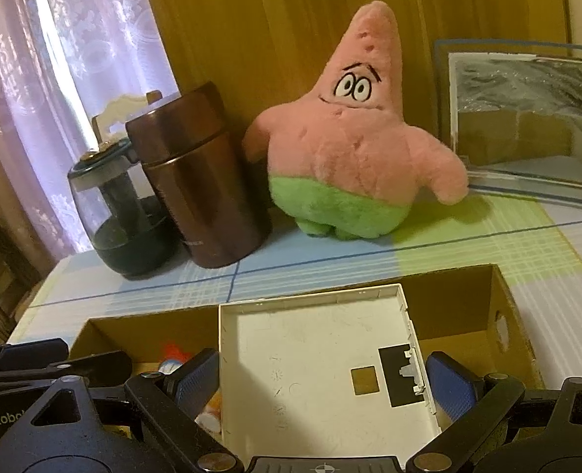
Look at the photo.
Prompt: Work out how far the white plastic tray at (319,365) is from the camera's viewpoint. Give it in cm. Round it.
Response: The depth is 14cm.

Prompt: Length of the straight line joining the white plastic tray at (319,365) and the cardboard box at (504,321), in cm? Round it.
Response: ~13cm

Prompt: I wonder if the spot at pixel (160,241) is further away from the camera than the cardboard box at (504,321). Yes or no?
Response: Yes.

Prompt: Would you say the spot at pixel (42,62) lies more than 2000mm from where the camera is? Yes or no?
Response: No.

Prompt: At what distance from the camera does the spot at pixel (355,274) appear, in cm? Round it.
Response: Looks like 34cm.

